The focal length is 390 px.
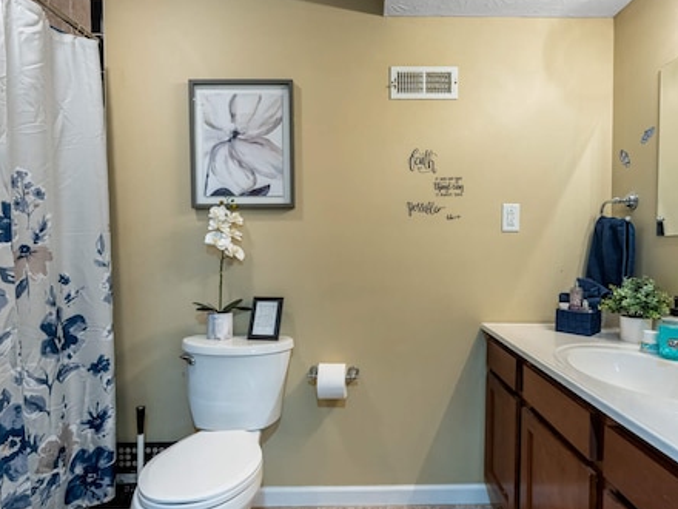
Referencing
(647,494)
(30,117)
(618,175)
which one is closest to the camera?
(647,494)

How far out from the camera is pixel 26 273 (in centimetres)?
136

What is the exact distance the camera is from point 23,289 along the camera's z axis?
134 centimetres

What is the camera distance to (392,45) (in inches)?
66.3

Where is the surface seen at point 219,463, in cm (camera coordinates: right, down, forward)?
(-37, 67, 128)

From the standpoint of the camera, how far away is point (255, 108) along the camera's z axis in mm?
1704

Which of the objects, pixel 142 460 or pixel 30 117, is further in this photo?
pixel 142 460

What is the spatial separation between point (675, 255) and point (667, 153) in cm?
38

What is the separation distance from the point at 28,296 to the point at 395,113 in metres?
1.50

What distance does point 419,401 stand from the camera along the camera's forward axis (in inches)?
68.1

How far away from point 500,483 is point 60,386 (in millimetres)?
1695

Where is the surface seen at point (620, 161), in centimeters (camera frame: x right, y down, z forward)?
(122, -40, 160)

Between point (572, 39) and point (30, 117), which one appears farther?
point (572, 39)

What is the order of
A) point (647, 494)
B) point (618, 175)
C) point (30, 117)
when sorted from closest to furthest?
point (647, 494)
point (30, 117)
point (618, 175)

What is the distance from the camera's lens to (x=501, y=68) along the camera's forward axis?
1665mm

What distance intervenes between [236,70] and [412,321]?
1326 mm

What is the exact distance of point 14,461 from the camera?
1223mm

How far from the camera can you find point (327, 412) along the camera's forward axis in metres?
1.75

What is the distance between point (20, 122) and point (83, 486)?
1.32 m

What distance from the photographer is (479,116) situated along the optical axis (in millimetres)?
1680

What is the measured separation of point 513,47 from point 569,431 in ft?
5.02

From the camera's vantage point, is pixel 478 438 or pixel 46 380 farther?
pixel 478 438

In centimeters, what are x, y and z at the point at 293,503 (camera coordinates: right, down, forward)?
(-19, 110, 175)
